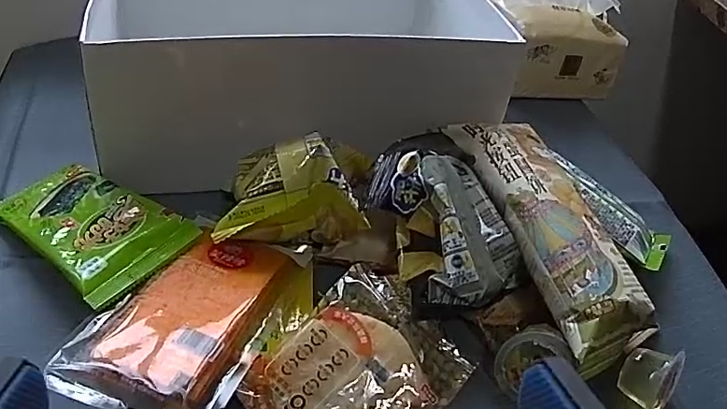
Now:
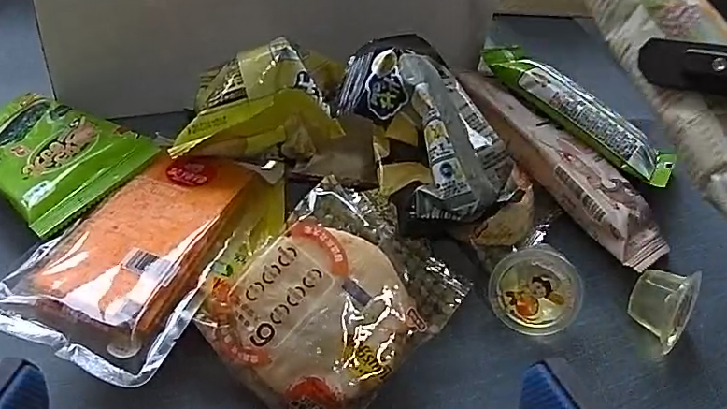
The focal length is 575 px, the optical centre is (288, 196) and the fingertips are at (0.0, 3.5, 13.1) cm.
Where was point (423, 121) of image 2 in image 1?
[439, 217]
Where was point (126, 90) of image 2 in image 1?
[165, 169]
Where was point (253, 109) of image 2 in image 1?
[289, 201]
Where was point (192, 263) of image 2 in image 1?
[234, 340]
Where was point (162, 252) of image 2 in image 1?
[207, 329]
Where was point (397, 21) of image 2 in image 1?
[420, 112]
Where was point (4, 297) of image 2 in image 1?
[63, 364]
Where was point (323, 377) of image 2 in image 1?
out of view
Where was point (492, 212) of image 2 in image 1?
[499, 298]
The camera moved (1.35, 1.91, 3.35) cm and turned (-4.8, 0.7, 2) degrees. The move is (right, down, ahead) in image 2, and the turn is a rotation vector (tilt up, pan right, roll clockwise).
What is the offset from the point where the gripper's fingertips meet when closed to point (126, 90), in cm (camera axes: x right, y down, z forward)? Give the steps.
In image 1: (165, 169)
Lens distortion: too large to triangulate
Depth ≈ 34.3 cm
Right of the camera ≈ -10.0 cm
Down from the camera ≈ -6.6 cm
From the fingertips = (right, down, depth) - fingertips = (-10.0, -6.6, 34.3) - (0.0, 3.5, 13.1) = (-10.0, -10.1, 21.2) cm
Is that point where the fingertips would close? no
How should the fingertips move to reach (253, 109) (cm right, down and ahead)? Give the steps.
In image 1: (289, 201)
Lens distortion: small
With the camera's turn undone = (289, 201) rotated by (4.8, -0.7, -2) degrees = (281, 153)
Shift in y = 153 - 109 = 44 px
Pixels from centre = 153 - 196 = -43 px
Depth = (focal length * move down - pixels from centre * move ahead) / shift = (575 * 1.91 - (-43) * 3.35) / 44 = (1098.25 - (-144.05)) / 44 = 1242.3 / 44 = 28.2 cm
Right of the camera = (x - centre x) * depth / focal length = (253 - 288) * 28.2 / 575 = -1.7 cm
Down from the camera = (y - centre y) * depth / focal length = (109 - 196) * 28.2 / 575 = -4.3 cm
From the fingertips = (right, down, depth) - fingertips = (-1.7, -4.3, 28.2) - (0.0, 3.5, 13.1) = (-1.7, -7.8, 15.1) cm
Is that point where the fingertips would close? no
